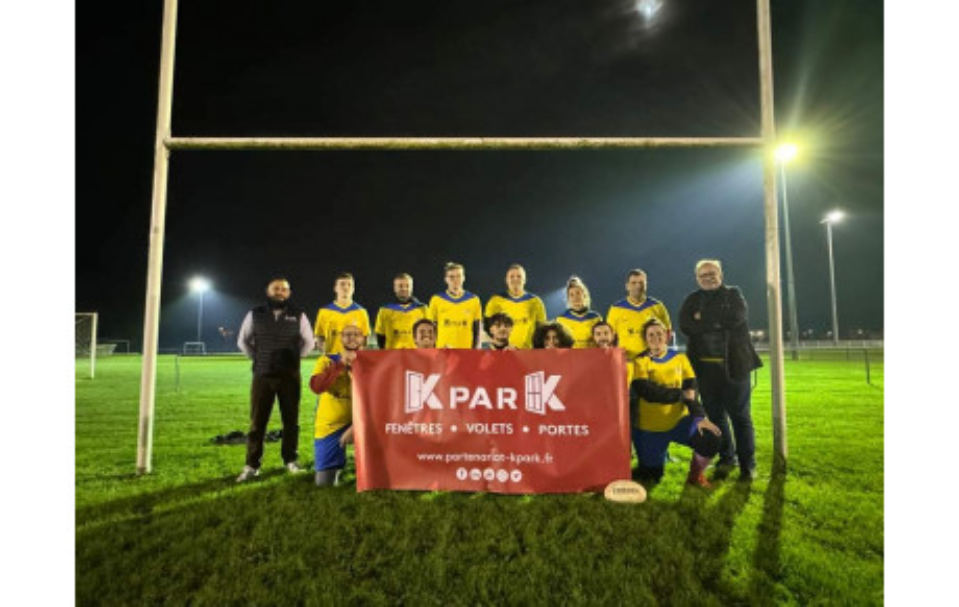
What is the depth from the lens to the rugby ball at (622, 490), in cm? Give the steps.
Edge pixels: (603, 492), (647, 492)
Real size across the view ≈ 34.6 cm
Size in pixels = 647 − 603 = 44 px
Focal length ≈ 520 px
Depth = focal length × real size / size in pixels = 520 × 34.6 / 44 = 408.9 cm
